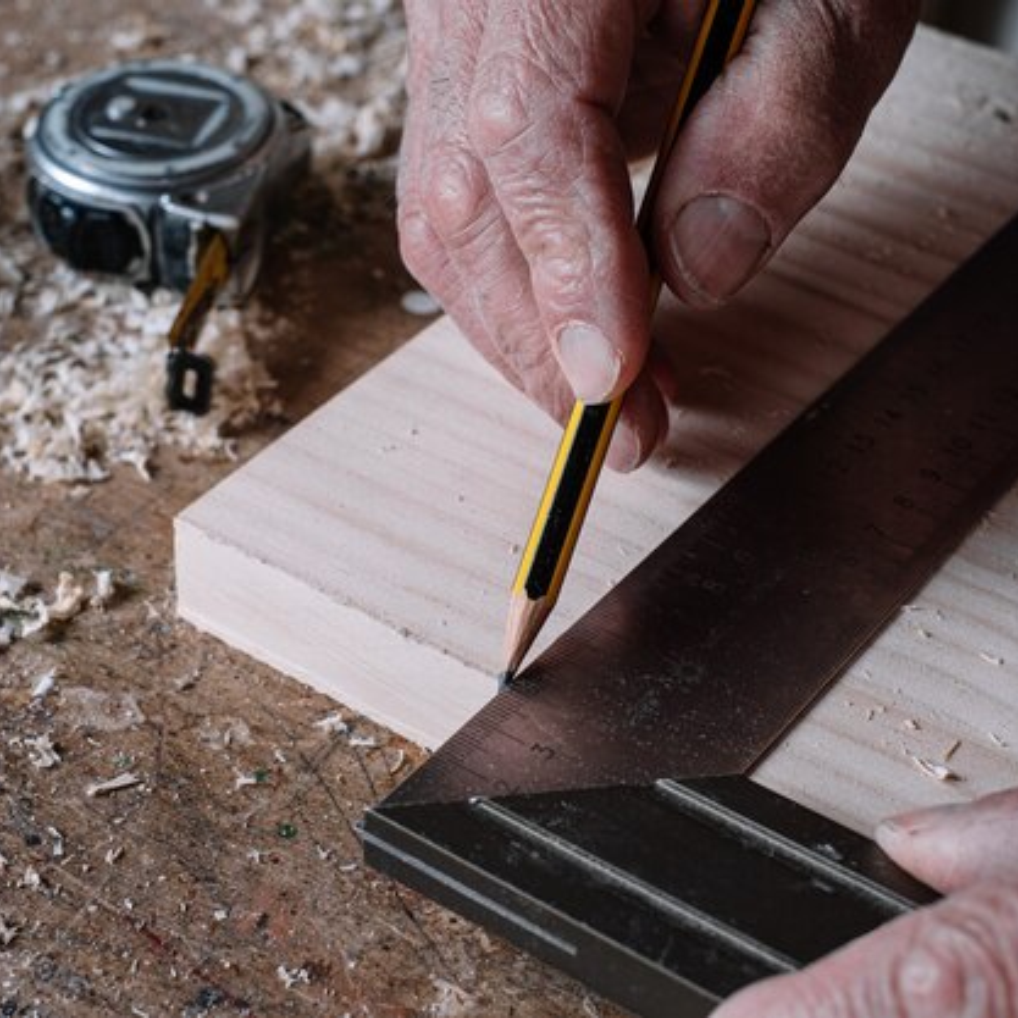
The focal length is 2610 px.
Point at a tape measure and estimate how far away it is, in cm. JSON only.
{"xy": [167, 189], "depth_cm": 65.2}
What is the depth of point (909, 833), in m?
0.494
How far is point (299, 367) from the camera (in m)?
0.658
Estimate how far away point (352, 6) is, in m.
0.822
